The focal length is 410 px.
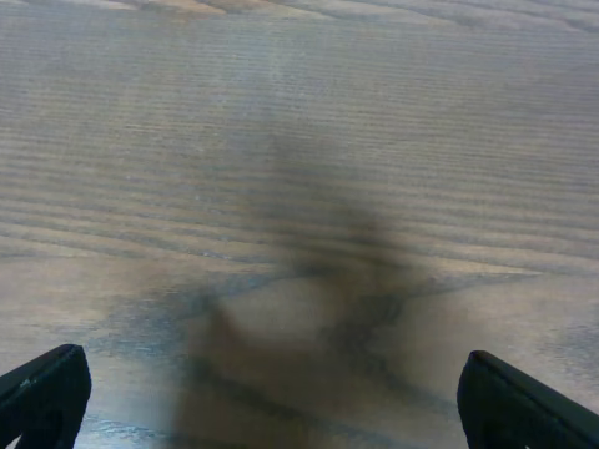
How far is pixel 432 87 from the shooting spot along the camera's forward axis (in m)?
0.257

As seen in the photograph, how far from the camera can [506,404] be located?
0.080 meters

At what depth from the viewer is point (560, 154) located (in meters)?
0.242

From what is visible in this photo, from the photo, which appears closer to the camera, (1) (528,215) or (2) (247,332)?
(2) (247,332)

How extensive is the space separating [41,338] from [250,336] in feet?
0.307

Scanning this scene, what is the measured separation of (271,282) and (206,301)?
32mm

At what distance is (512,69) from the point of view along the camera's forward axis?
0.883 feet

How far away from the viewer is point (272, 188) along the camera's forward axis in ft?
0.707

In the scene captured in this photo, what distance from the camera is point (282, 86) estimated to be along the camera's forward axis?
0.247m

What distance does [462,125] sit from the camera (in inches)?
9.67

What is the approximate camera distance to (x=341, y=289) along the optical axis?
196 millimetres

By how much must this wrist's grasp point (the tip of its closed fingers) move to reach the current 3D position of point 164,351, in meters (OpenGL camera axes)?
(-0.052, -0.022, -0.081)

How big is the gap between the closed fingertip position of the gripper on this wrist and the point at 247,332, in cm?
9.1

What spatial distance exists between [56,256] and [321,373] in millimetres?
138

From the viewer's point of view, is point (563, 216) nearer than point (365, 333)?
No

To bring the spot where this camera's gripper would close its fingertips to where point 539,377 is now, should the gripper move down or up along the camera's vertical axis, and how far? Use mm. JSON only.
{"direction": "down", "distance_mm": 34}

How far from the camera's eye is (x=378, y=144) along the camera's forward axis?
23.5 centimetres

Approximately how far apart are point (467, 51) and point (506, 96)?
41 mm

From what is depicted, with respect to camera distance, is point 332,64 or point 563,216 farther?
point 332,64

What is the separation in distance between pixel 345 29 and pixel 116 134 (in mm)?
164

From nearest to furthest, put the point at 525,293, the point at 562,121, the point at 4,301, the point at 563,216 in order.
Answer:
the point at 4,301 → the point at 525,293 → the point at 563,216 → the point at 562,121

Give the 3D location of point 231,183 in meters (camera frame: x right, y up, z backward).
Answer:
(-0.036, 0.022, -0.215)

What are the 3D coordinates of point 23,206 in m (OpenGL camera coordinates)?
(-0.143, 0.009, -0.199)

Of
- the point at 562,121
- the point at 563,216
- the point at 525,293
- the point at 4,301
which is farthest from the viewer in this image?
the point at 562,121

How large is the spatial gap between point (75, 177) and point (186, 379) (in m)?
0.122

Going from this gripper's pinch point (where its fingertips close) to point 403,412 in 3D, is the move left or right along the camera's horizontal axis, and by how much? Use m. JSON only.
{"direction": "right", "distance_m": 0.052}

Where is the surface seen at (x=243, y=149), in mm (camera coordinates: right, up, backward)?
(-31, 42, -225)
